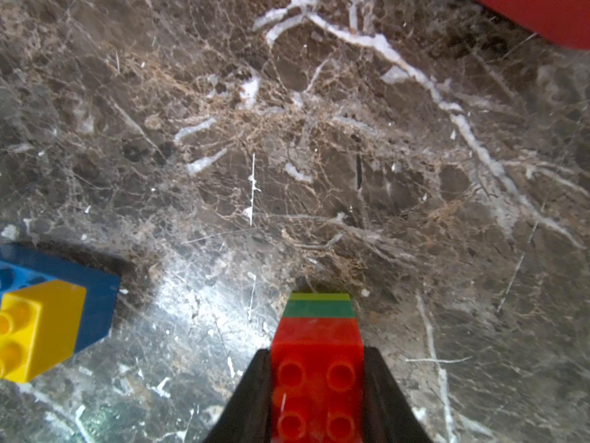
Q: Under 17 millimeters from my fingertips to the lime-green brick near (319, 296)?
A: No
